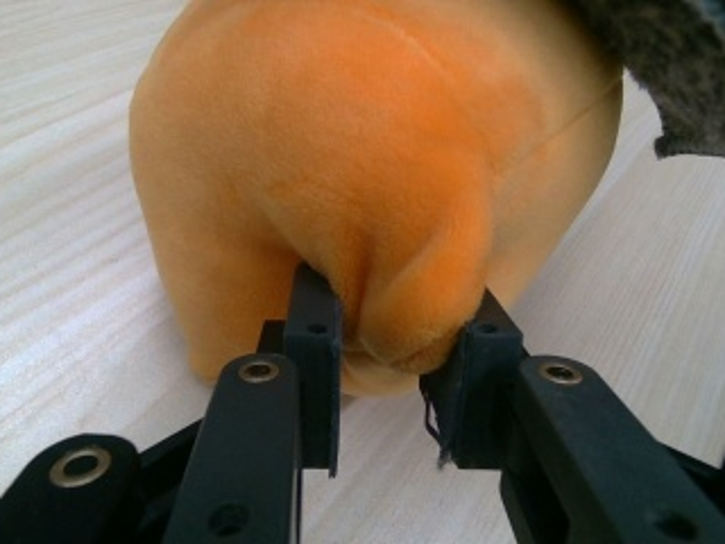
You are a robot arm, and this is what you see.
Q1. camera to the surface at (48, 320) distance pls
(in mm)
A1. 142

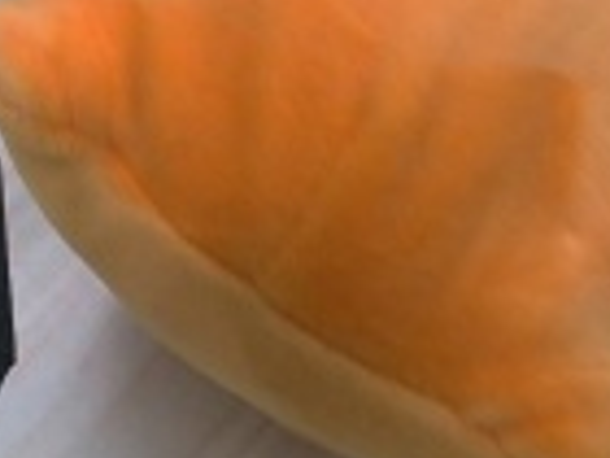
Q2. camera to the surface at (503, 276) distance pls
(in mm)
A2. 121

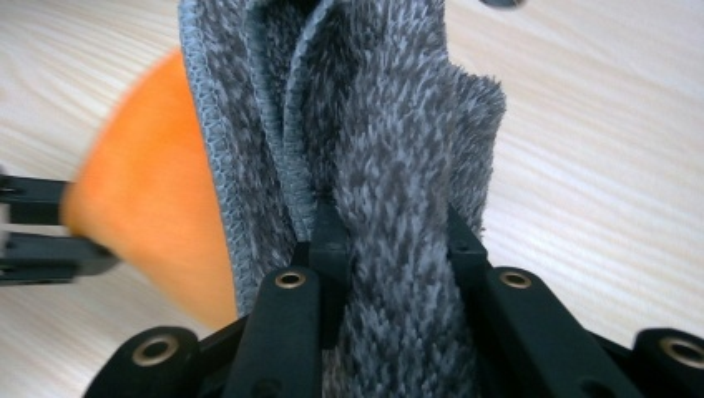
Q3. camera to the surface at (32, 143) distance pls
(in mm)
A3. 223

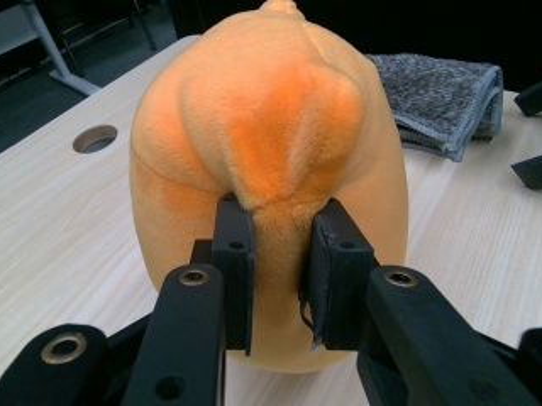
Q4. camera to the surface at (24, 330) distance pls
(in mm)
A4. 237

